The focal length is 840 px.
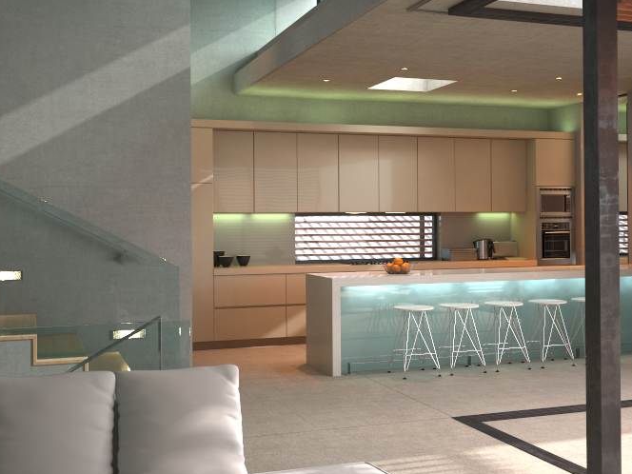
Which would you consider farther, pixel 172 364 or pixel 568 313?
pixel 568 313

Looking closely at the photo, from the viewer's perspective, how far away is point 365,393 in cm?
696

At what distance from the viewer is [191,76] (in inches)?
392

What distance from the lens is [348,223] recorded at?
10.8 m

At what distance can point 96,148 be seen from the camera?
7043mm

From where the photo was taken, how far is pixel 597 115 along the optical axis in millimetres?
4185

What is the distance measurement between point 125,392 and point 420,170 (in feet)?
25.4

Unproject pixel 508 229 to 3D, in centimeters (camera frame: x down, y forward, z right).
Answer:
(-10, 1133, 262)

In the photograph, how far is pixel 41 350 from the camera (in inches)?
143

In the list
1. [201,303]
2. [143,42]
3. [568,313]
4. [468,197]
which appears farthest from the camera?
[468,197]

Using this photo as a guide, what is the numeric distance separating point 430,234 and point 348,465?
7.74 meters

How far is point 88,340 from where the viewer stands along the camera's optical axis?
146 inches

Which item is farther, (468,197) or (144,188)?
(468,197)

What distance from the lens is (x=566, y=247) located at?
1091cm

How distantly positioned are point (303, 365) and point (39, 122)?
3.40 metres

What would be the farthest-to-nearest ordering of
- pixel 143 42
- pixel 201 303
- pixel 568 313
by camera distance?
pixel 201 303 > pixel 568 313 > pixel 143 42

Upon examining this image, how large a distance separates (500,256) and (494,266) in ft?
1.95

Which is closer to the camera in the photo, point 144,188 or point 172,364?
point 172,364

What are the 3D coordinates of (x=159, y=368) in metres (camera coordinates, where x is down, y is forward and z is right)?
(0.59, 3.80, -0.70)

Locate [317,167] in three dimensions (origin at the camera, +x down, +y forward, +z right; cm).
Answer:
(-84, 1004, 2)

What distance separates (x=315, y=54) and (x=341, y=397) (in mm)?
3093

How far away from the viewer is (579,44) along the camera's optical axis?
7.23 m

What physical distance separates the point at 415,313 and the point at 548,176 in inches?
144
